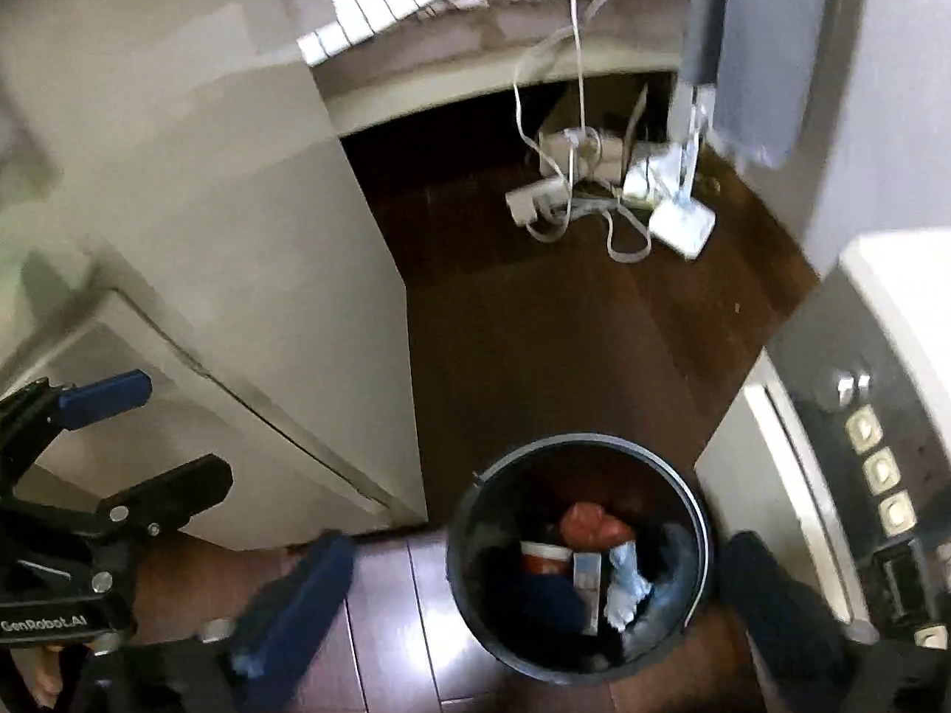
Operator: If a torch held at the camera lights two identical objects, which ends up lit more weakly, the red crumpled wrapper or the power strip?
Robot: the power strip
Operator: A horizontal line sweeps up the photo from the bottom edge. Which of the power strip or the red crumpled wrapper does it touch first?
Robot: the red crumpled wrapper
